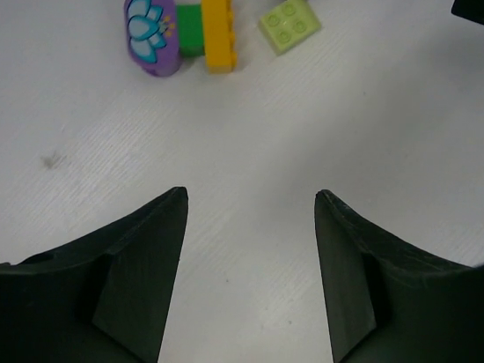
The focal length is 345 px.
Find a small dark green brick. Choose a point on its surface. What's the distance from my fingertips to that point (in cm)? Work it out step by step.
Where the fingertips would meet: at (248, 196), depth ≈ 14.9 cm
Small dark green brick: at (188, 29), depth ≈ 25.8 cm
Ahead = object depth − fingertip depth = 25.8 − 14.9 = 10.9 cm
Right of the fingertips ≈ -4.9 cm
Down from the fingertips ≈ -11.3 cm
Total distance = √(ahead² + right² + down²) = √(10.9² + (-4.9)² + (-11.3)²) = 16.4 cm
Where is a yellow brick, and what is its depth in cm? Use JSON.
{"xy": [217, 25], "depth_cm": 25.9}
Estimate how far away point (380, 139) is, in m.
0.310
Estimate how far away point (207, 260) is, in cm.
29.7
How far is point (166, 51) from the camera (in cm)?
25.6
